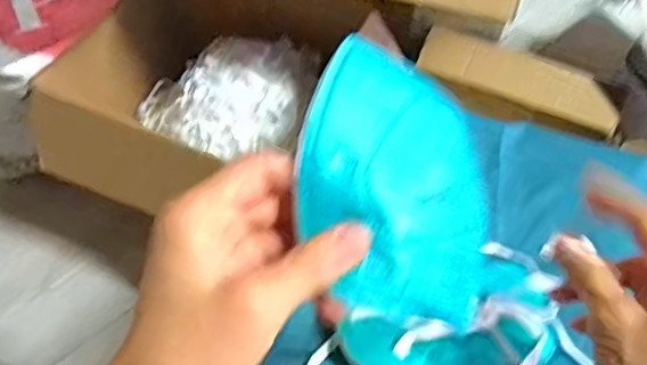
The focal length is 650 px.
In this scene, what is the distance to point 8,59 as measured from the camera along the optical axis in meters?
0.745

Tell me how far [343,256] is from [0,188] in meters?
0.998

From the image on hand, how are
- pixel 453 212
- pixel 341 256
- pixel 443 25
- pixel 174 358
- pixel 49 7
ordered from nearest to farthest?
pixel 174 358, pixel 341 256, pixel 453 212, pixel 49 7, pixel 443 25

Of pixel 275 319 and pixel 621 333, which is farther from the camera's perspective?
pixel 621 333

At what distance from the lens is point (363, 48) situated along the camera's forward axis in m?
0.300

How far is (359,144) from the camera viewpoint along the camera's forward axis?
290mm

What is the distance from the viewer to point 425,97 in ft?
1.014

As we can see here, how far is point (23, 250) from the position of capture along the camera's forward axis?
3.486 feet

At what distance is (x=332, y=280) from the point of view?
27.9 centimetres

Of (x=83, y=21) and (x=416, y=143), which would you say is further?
(x=83, y=21)

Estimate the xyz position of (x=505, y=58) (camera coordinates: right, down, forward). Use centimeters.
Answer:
(26.2, -17.9, 93.6)

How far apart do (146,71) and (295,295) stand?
0.844 metres

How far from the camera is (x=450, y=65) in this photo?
36.95 inches

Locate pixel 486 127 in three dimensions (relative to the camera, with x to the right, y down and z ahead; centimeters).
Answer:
(15.1, -5.1, 59.8)

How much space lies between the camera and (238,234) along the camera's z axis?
0.292 m

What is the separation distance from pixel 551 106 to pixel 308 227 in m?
0.702

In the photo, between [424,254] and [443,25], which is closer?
[424,254]

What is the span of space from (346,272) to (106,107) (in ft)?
2.851

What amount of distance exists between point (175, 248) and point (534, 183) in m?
0.379

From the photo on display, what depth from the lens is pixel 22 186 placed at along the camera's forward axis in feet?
3.602

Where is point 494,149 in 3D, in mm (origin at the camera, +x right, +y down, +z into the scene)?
(154, -29, 582)

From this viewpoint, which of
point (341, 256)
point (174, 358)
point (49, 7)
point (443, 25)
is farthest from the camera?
point (443, 25)

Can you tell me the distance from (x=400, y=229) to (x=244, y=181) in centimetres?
7.1
